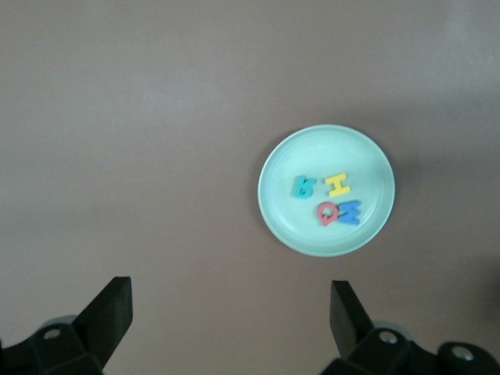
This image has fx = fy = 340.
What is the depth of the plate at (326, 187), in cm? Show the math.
True size ~ 20.0 cm
Edges: (258, 190), (394, 190)
Apparent size = 394 - 258 = 136 px
Distance from the camera = focal length * true size / apparent size = 340 * 20.0 / 136 = 50.0 cm
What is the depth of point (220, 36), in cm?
49.6
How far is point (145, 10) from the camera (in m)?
0.497
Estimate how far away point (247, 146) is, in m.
0.523
